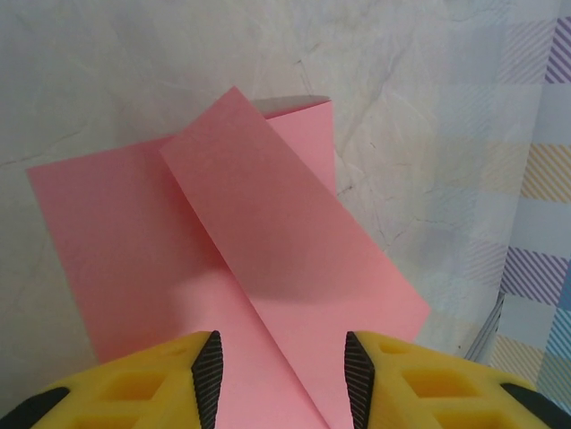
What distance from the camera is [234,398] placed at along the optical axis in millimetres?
120

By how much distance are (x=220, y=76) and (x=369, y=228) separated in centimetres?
10.8

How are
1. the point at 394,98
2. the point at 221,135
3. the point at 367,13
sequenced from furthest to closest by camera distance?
the point at 394,98
the point at 367,13
the point at 221,135

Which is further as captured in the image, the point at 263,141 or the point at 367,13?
the point at 367,13

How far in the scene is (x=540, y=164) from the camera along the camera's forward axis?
55.8 centimetres

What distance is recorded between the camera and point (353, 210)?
0.15 metres

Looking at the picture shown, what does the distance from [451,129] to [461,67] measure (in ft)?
0.12

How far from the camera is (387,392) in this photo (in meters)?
0.06

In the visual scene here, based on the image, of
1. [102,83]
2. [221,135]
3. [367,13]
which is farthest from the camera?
[367,13]

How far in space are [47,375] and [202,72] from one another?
0.07 metres

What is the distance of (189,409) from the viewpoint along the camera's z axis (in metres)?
0.07

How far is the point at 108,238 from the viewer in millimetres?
76

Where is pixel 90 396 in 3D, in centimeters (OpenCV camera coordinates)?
(-3.4, 3.1, 6.0)

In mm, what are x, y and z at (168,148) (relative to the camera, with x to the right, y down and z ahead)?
(-28, -15, 82)

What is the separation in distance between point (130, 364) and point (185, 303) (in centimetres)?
2.6

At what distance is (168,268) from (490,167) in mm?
342

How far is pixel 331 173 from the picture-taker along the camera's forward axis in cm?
13.6

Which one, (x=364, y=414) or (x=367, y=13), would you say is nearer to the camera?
(x=364, y=414)

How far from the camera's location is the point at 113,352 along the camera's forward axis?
0.270ft

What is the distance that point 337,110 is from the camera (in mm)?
130

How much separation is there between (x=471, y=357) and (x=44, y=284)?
1.828ft

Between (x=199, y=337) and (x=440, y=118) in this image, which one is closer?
(x=199, y=337)

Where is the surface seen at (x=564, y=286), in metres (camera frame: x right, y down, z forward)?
(0.453, 0.117, 0.573)
